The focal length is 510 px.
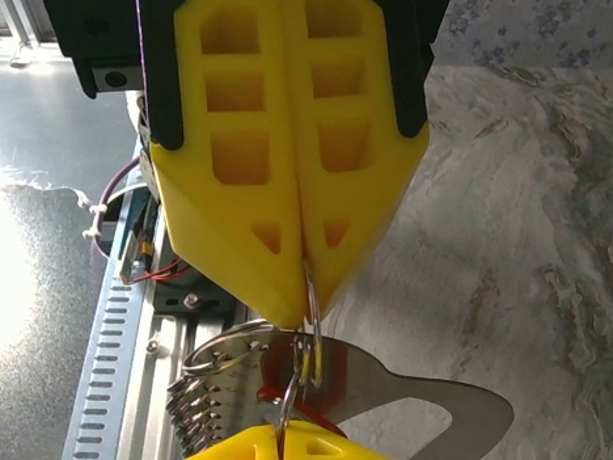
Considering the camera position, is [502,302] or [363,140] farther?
[502,302]

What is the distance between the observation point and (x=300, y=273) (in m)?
0.09

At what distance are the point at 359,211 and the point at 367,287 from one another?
1.205ft

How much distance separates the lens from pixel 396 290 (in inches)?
17.89

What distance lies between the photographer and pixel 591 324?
0.45m

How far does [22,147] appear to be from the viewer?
21.08 inches

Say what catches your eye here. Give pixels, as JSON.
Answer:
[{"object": "flat silver clip", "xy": [430, 409]}, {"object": "chain", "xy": [195, 402]}]

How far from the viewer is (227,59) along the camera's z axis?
0.09m

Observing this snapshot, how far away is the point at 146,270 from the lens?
1.458 ft

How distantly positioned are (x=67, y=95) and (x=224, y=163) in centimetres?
57.9

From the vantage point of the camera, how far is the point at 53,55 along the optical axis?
630mm

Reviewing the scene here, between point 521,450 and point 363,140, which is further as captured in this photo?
point 521,450

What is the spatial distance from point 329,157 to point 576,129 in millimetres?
589

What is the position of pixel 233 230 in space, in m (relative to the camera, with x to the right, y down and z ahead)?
(-0.013, 0.000, 0.088)

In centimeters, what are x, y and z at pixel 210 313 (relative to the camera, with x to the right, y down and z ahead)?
(-8.2, 7.1, 42.6)

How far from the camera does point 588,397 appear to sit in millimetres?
404

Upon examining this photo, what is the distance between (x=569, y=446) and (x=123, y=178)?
0.46 m

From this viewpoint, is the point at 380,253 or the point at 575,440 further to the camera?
the point at 380,253
